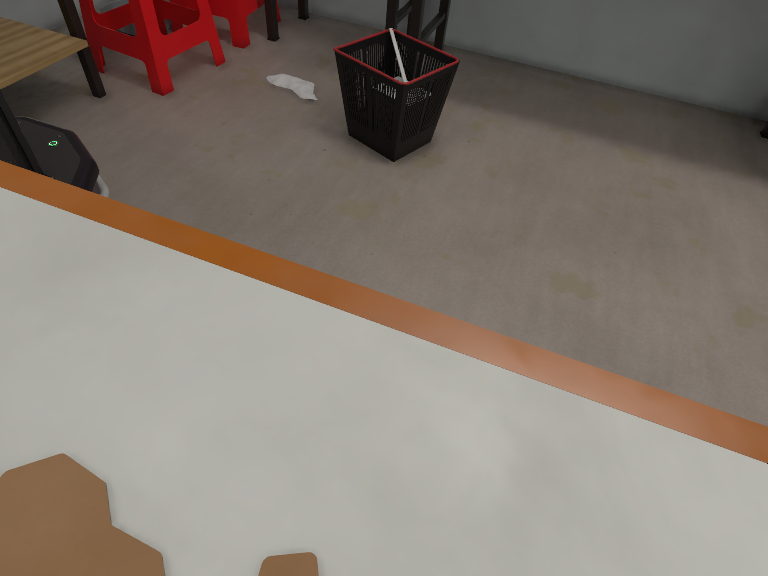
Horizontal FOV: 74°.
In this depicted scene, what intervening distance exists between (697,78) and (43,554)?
2432 millimetres

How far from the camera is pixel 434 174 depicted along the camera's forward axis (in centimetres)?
158.7

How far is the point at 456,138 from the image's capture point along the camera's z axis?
173.7cm

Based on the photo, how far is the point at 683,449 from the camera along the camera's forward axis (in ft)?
0.605

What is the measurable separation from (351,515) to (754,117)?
2.469m

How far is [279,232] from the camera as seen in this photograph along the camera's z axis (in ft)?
4.452

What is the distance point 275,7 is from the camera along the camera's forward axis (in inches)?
81.31

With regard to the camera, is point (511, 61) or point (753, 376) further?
point (511, 61)

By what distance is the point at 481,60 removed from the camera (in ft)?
7.120

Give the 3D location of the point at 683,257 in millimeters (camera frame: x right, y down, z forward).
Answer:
(835, -85, 1410)

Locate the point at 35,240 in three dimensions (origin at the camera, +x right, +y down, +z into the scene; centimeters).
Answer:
(-15.9, -2.2, 23.0)

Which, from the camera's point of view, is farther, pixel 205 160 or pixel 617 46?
pixel 617 46

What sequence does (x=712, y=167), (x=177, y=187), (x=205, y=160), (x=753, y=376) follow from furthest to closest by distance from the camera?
(x=712, y=167)
(x=205, y=160)
(x=177, y=187)
(x=753, y=376)

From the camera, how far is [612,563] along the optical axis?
15.7 centimetres

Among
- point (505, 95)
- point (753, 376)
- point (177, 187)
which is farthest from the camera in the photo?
point (505, 95)

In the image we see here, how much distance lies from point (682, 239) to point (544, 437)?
4.999 feet

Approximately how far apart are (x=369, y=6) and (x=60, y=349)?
2.431 metres

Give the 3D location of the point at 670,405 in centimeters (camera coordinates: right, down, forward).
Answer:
(11.1, 4.6, 19.6)

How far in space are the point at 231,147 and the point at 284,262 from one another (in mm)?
1503

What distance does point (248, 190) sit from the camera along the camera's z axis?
4.810 feet

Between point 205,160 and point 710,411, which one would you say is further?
point 205,160

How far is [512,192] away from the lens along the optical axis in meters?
1.554

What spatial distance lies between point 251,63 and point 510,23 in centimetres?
107.1
